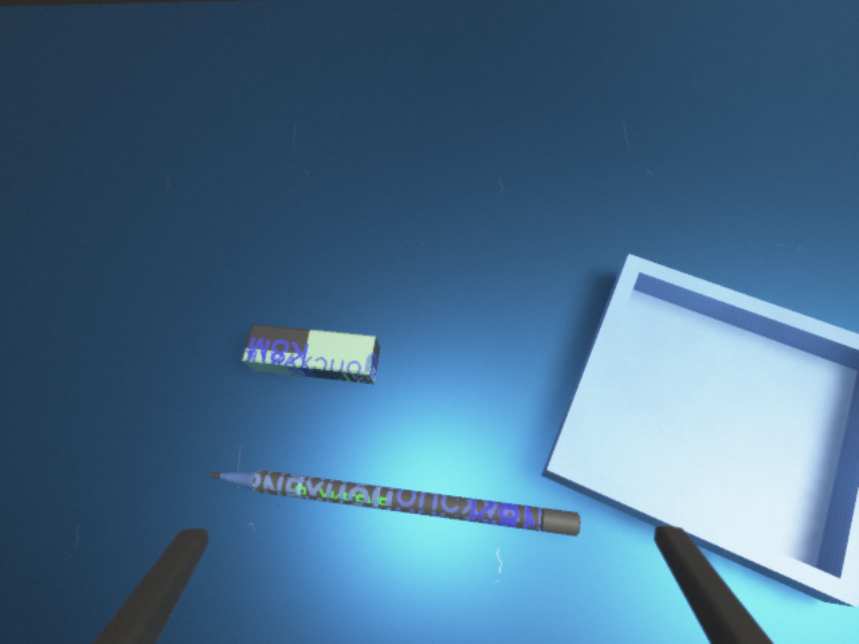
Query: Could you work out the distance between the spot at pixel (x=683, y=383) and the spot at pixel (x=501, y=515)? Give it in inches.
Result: 3.7 in.
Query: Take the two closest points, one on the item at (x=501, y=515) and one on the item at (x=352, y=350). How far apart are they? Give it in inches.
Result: 1.6 in.
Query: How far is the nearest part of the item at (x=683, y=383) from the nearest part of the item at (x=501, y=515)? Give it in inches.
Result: 0.3 in.
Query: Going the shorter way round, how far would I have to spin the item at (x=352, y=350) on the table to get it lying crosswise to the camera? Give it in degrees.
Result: 7°.
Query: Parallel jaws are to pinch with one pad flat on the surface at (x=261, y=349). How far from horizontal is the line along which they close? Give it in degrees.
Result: 90°.
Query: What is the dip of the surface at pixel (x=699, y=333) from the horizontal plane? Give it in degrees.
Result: 0°.
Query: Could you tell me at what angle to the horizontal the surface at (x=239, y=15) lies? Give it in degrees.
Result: 0°.
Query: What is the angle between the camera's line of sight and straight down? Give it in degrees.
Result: 22°.
